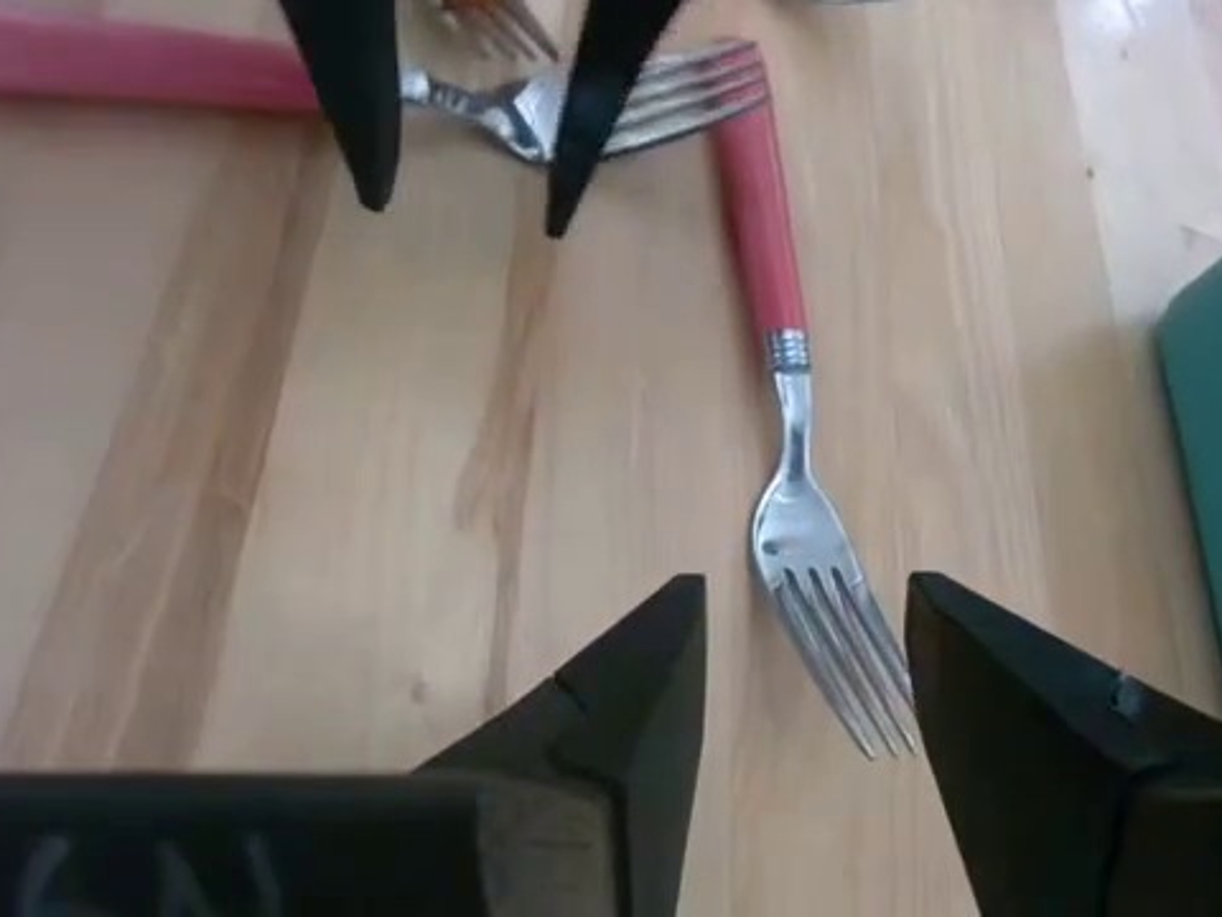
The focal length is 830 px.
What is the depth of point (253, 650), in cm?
13.4
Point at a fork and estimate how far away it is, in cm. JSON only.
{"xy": [808, 564], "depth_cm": 18.4}
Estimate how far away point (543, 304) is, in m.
0.18
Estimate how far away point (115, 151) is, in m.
0.15
